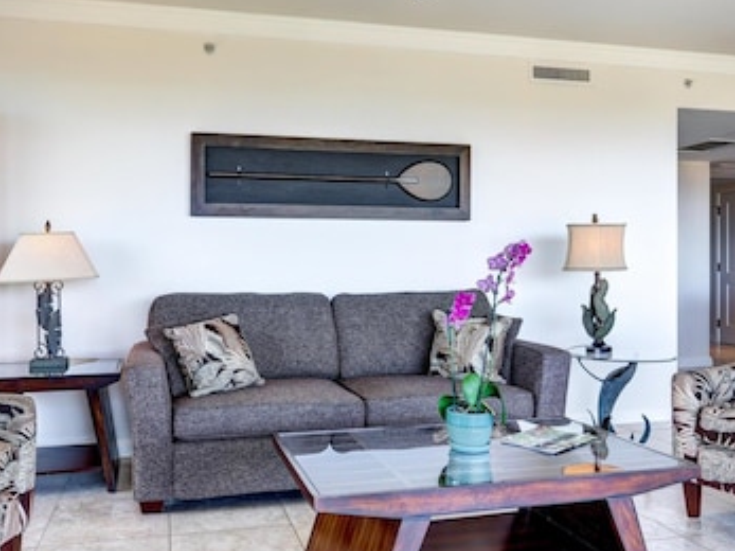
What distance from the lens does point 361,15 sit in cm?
372

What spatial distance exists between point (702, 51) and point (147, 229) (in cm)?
368

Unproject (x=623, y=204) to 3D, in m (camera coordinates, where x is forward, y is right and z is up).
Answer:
(4.47, 1.63, 0.46)

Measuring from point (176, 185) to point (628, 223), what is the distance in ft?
9.32

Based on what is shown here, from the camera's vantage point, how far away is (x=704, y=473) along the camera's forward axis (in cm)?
280

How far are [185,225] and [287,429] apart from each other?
136 centimetres

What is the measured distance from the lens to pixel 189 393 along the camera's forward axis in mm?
2956

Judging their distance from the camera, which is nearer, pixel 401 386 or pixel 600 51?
pixel 401 386

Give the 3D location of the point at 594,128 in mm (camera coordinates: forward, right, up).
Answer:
(4376, 1424, 937)

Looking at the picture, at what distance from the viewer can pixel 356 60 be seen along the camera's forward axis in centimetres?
389

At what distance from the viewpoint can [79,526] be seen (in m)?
2.63

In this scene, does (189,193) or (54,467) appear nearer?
(54,467)

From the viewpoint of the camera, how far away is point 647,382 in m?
4.50

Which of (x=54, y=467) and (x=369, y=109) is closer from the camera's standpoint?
(x=54, y=467)

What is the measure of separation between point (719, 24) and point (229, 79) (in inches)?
110

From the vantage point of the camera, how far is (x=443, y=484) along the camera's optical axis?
183 cm

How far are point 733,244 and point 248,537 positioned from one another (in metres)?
8.50

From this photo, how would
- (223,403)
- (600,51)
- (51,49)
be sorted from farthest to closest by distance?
1. (600,51)
2. (51,49)
3. (223,403)

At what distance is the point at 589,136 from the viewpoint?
4372 mm

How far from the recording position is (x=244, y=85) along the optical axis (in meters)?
3.69

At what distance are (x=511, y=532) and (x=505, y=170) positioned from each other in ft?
7.93

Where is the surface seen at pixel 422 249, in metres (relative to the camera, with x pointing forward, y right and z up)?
(4.02, 0.32, 0.16)

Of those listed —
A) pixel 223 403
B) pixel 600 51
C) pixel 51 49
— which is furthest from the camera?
pixel 600 51
